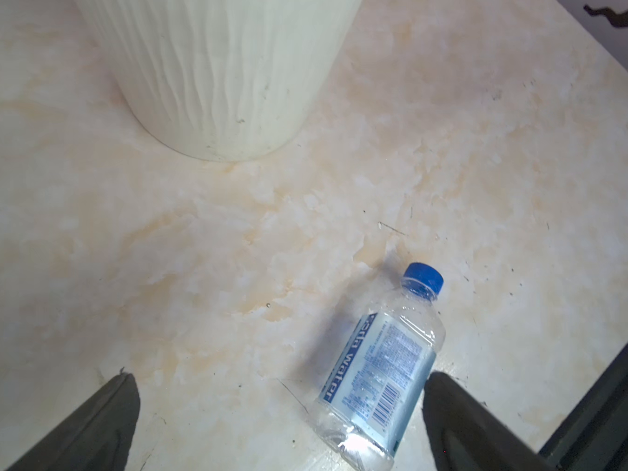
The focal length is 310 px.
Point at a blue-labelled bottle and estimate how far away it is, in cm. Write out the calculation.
Pixel: (366, 402)
Edge pixels: (343, 458), (424, 264)
Span in pixels = √((424 − 343)² + (458 − 264)²) = 210 px
Real span ≈ 15.7 cm
Distance from the camera = focal length × real span / span in pixels = 310 × 15.7 / 210 = 23.2 cm
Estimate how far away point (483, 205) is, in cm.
36.2
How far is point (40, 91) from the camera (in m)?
0.322
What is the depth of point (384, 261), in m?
0.320
